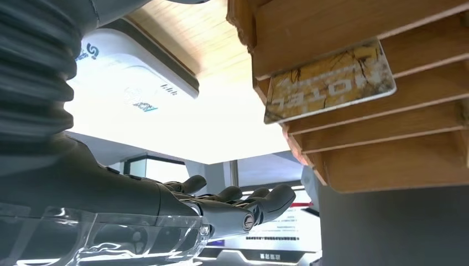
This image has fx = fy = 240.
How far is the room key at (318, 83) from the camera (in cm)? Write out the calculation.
Real span ≈ 5.2 cm
Endpoints: (266, 97), (388, 65)
Span in pixels = √((388 − 266)² + (97 − 65)²) = 126 px
Depth = focal length × real span ÷ span in pixels = 240 × 5.2 ÷ 126 = 9.9 cm
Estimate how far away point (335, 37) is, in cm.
11.2
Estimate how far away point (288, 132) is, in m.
0.166
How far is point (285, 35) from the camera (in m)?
0.129
